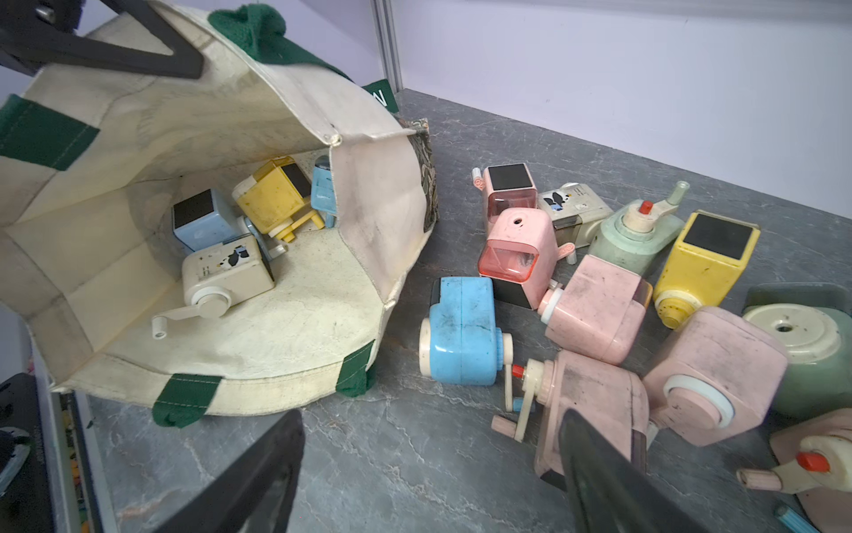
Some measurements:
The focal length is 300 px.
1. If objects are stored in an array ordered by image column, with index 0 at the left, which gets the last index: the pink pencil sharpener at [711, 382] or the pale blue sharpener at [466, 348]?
the pink pencil sharpener
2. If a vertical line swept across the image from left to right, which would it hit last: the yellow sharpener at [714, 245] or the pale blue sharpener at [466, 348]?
the yellow sharpener
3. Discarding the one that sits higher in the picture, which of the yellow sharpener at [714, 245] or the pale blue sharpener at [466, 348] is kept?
the pale blue sharpener
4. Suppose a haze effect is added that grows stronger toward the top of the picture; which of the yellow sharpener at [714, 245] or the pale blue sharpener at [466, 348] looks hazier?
the yellow sharpener
